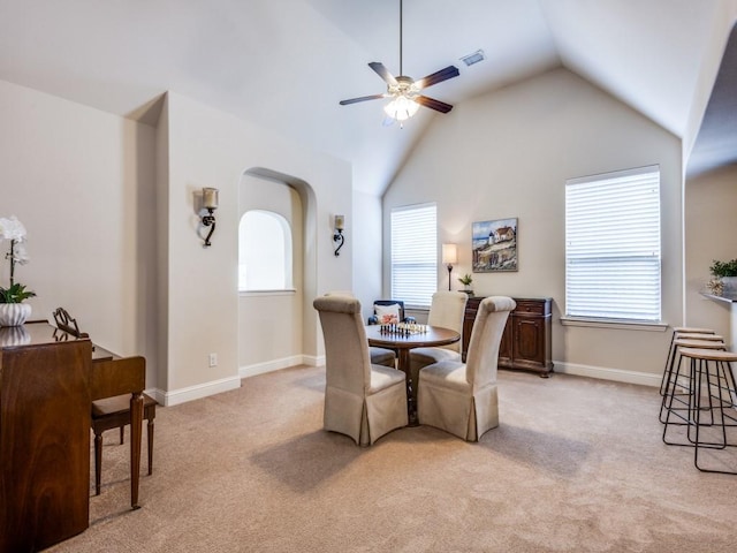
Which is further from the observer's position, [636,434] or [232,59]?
[232,59]

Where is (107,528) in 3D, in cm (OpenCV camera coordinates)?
(-127, 123, 183)

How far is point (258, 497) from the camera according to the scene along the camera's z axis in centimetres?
210

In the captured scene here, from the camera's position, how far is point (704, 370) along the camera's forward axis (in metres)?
3.72

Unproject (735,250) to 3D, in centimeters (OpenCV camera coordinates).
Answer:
(353, -25, 362)

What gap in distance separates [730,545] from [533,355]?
9.63ft

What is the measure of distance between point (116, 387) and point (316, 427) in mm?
1583

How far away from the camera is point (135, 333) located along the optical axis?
145 inches

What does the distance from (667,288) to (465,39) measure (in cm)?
354

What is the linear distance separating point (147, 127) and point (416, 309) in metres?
4.38

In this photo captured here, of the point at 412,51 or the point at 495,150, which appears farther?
the point at 495,150

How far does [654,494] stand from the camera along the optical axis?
2113mm

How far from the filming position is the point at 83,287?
334 centimetres

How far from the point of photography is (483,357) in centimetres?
280

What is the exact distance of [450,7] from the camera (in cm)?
367

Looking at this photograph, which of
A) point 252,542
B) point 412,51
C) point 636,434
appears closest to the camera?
point 252,542

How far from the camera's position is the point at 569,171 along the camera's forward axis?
4746 millimetres

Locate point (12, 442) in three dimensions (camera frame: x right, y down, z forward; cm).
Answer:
(-153, 72, 162)

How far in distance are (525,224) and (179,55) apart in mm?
4376

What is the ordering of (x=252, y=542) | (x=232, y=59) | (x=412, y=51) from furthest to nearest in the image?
(x=412, y=51), (x=232, y=59), (x=252, y=542)

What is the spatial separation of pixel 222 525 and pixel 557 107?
552cm

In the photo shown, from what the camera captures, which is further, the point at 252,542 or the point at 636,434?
the point at 636,434

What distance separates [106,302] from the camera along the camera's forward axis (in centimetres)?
348
